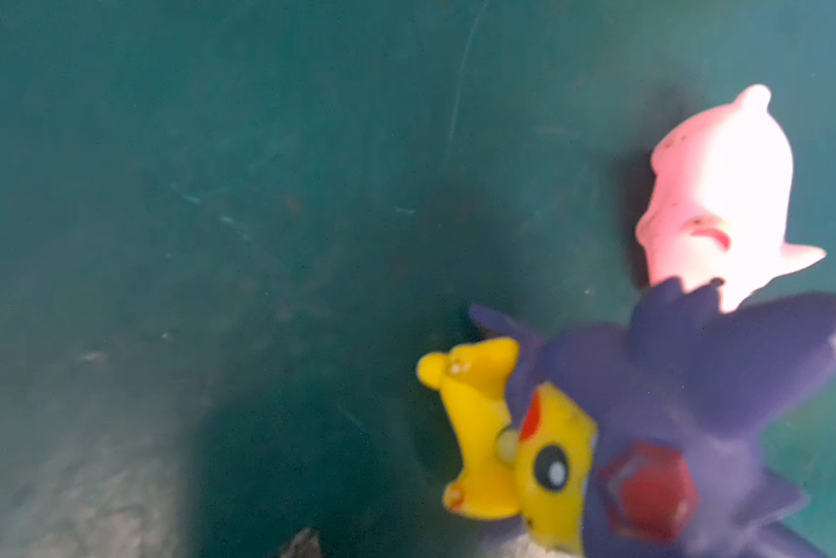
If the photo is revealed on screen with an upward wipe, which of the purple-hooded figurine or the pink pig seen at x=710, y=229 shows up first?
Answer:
the purple-hooded figurine
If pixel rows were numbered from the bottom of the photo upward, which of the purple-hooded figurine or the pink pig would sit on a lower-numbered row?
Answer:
the purple-hooded figurine
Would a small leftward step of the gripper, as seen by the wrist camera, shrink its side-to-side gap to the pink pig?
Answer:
no
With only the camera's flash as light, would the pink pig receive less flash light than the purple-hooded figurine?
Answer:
yes
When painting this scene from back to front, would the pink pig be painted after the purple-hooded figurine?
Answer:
no
